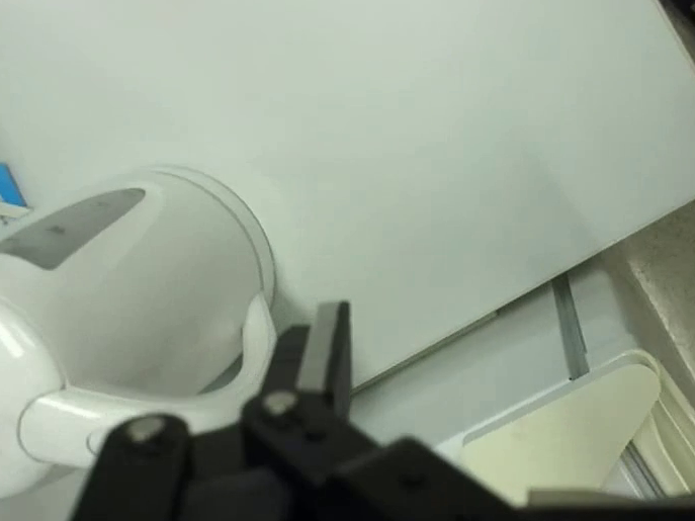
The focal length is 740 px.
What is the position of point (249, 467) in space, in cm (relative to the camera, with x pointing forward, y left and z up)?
(11.4, 1.5, -3.1)

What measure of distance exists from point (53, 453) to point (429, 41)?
34.5cm

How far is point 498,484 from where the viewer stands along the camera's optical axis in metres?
0.395

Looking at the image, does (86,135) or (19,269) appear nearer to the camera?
(19,269)

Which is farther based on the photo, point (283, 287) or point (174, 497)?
point (283, 287)

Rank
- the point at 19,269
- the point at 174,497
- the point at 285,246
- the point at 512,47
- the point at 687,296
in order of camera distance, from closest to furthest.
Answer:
the point at 174,497 → the point at 19,269 → the point at 512,47 → the point at 285,246 → the point at 687,296

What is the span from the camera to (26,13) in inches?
22.99

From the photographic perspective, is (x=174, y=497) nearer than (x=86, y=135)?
Yes

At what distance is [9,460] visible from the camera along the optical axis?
14.26 inches

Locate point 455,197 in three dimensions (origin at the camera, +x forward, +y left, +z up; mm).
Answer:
(536, -79, 46)

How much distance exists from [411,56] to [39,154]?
309 millimetres

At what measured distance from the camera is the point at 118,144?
0.594 metres

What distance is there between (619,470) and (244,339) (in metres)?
0.263

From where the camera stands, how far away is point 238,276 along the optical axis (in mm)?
541

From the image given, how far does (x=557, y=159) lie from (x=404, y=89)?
0.393ft

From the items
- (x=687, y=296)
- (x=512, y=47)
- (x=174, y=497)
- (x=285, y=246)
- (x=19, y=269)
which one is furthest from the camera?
(x=687, y=296)

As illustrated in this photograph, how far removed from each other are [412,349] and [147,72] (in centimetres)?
29.1

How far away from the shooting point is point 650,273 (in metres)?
1.205

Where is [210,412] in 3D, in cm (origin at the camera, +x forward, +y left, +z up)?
(36.7, 6.5, -7.3)

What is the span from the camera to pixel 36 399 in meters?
0.352

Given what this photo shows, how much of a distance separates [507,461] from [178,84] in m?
0.365

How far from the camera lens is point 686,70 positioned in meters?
0.475

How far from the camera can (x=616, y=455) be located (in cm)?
37.5
